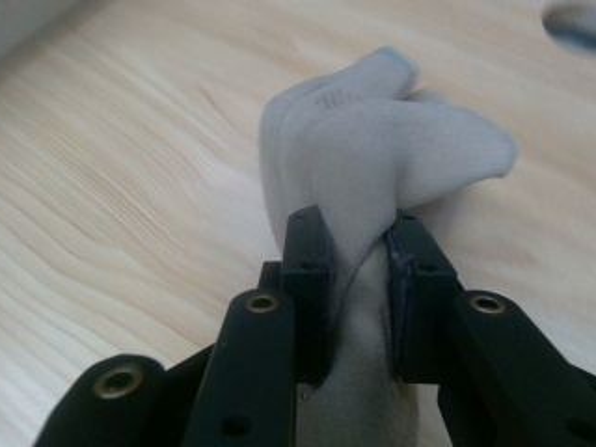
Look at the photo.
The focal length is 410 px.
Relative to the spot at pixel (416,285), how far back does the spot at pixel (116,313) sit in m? Around 0.094 metres, I think.
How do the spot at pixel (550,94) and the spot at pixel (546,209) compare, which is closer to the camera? The spot at pixel (546,209) is the nearer one.
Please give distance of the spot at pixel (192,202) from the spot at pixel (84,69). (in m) Somewhere around 0.121 metres.
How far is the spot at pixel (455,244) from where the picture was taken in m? Close to 0.173 metres.
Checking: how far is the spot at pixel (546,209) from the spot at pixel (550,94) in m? Estimated: 0.075 metres.
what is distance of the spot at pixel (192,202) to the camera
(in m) About 0.191 metres.
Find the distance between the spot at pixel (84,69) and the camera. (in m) Around 0.240 metres.
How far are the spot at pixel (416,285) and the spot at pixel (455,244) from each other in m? Somewhere around 0.110 metres.
